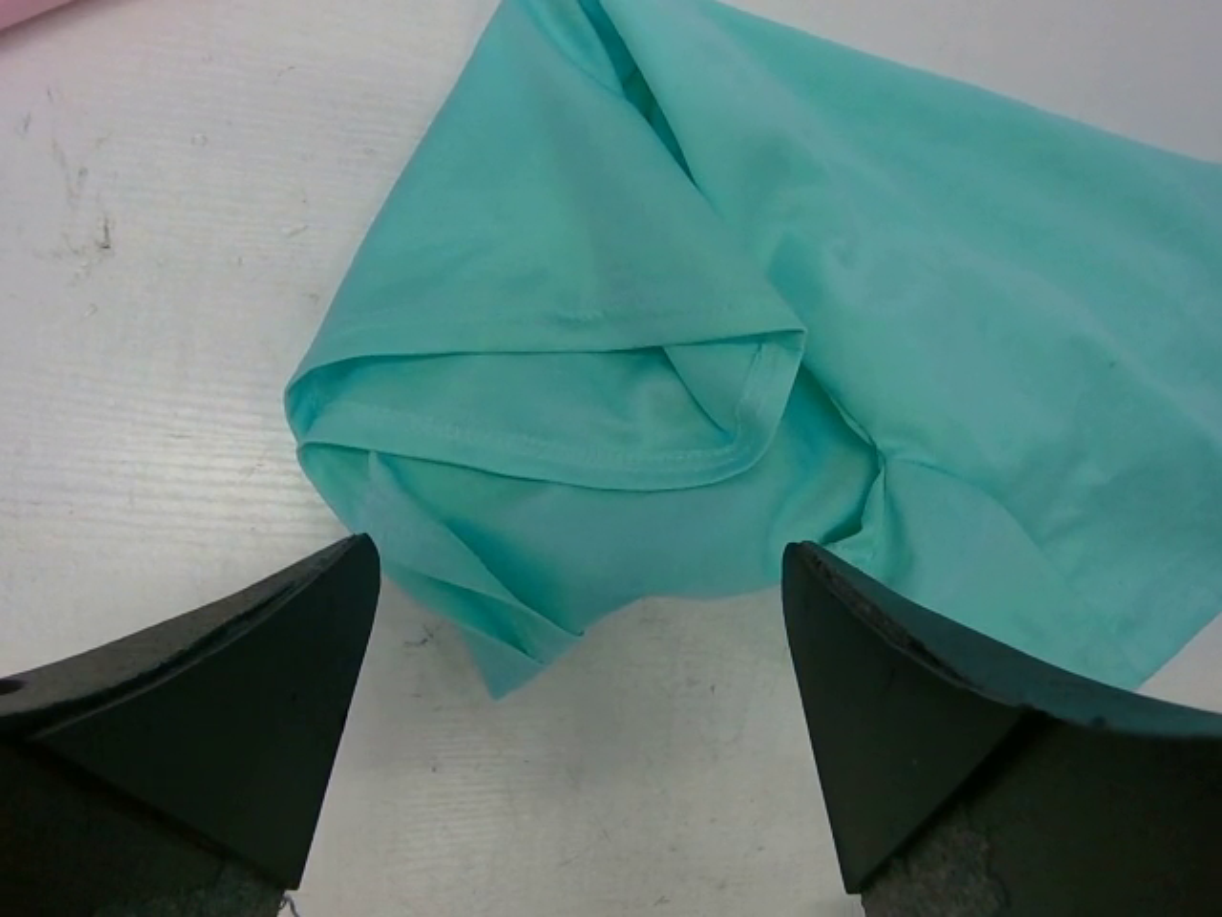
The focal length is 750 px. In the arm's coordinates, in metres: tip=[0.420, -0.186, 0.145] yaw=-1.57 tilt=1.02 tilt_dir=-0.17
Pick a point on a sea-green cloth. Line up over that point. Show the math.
Sea-green cloth: pixel (715, 285)
Spot straight below the gripper: (505, 552)
Gap right in the image ≈ 0.071 m
Gap up in the image ≈ 0.097 m
Image right, in the arm's axes = (cos(yaw), sin(yaw)) = (cos(-1.57), sin(-1.57)) = (0.001, -1.000)
Image up, in the arm's axes = (-sin(yaw), cos(yaw)) = (1.000, 0.001)
Move = gap right × image right + gap up × image up = 0.071 × (0.001, -1.000) + 0.097 × (1.000, 0.001) = (0.097, -0.071) m
Goal = tip + move = (0.420, -0.186) + (0.097, -0.071) = (0.517, -0.257) m
Length of the move = √(0.097² + (-0.071)²) = 0.120 m
Lined up before the move (within 0.02 m)? 0.120 ≥ 0.02, so no
